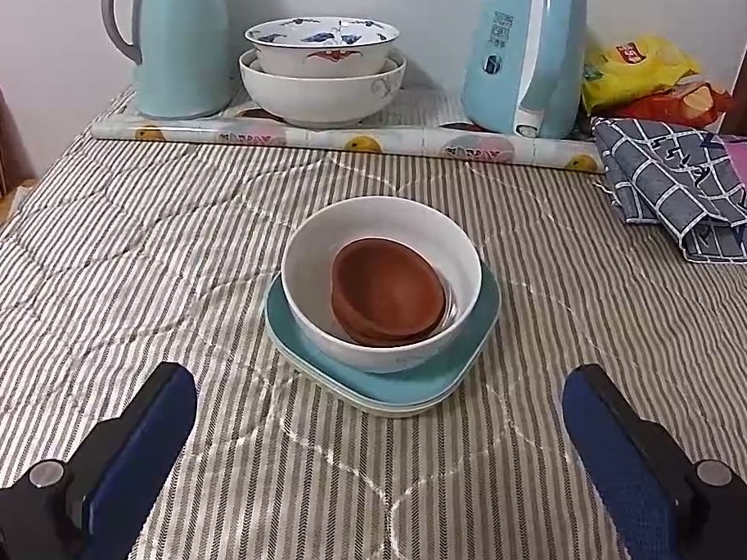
Is the white bowl at column 430, row 233 narrow enough to grasp if the fingers open to 50 millimetres?
no

hey, quick one: if someone slid the white bowl at column 430, row 233 over to the blue kettle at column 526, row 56, would it be getting closer to the camera or farther from it?
farther

left or right: which way does the white bowl at column 430, row 233 go to reach the patterned bowl at column 308, row 52?
left

Toward the blue kettle in the image: is the white bowl at column 430, row 233 moved up or down?
up

Which direction, right or left, would a robot push the patterned bowl at column 308, row 52 to get it to the blue kettle?
right

